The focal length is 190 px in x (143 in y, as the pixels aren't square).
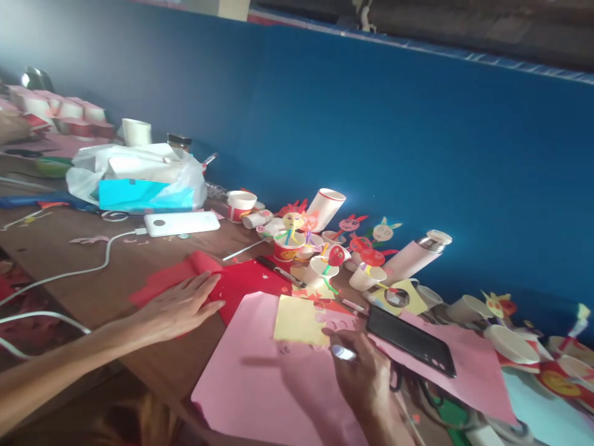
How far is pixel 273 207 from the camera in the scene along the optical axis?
0.642 metres

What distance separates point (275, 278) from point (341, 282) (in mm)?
175

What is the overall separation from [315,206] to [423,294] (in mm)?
392

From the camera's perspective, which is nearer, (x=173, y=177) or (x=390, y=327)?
(x=390, y=327)

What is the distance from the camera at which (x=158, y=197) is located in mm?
456

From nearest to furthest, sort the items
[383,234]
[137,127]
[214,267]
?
[214,267]
[383,234]
[137,127]

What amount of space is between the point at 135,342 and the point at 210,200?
544 millimetres

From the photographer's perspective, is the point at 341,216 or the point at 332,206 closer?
the point at 332,206

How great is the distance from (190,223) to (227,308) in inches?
10.60

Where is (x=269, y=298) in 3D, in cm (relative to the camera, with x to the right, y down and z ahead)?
(-5.3, 19.5, 37.7)

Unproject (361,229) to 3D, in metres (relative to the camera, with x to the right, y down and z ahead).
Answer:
(0.182, 0.026, 0.539)

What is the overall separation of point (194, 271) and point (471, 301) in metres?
0.648

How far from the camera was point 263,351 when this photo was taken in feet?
0.953

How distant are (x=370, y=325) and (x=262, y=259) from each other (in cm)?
28.7

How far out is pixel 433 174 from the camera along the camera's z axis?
496 millimetres

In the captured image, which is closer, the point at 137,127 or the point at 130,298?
the point at 130,298

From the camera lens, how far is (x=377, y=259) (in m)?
0.424

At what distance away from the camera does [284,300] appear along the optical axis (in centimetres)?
38.4

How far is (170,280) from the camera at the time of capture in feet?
1.166

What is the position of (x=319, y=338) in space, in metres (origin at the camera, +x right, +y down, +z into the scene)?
(0.040, 0.267, 0.337)

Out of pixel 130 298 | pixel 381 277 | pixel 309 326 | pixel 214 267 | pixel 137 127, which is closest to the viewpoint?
pixel 130 298

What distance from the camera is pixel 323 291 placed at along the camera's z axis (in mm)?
436

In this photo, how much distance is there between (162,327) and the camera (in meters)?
0.236
